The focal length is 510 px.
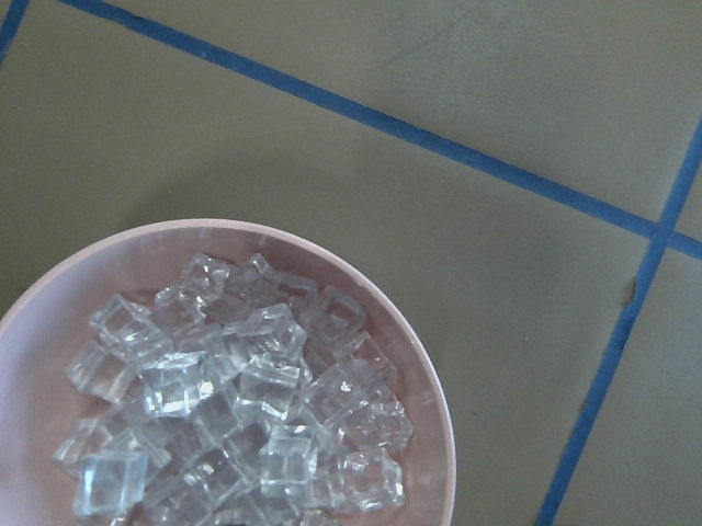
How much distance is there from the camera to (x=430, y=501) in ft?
0.715

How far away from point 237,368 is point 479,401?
146mm

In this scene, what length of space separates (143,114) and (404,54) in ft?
0.522

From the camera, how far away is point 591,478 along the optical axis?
301 mm

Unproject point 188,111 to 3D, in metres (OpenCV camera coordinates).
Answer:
(-0.098, -0.089, 0.301)

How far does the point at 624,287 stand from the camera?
0.985 feet

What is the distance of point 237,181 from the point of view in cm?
30.1

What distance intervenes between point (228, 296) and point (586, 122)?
228 millimetres

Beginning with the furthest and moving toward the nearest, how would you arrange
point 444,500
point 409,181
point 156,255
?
1. point 409,181
2. point 156,255
3. point 444,500

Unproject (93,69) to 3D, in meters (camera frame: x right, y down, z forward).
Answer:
(-0.154, -0.114, 0.302)

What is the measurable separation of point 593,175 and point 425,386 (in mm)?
176

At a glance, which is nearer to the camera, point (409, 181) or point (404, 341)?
point (404, 341)

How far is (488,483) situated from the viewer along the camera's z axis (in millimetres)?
301

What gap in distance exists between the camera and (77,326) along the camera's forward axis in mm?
246

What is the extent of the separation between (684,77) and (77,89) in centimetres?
36.1

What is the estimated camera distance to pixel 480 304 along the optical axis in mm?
301

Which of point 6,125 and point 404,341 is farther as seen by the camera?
point 6,125

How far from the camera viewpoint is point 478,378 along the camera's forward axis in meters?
0.301

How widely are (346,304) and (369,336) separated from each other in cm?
2.0

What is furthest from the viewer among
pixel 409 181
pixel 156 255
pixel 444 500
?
pixel 409 181

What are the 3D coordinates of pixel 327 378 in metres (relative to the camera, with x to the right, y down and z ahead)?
(-0.012, 0.057, 0.246)

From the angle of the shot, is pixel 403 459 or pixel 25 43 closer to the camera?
pixel 403 459

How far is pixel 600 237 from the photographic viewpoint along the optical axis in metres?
0.300
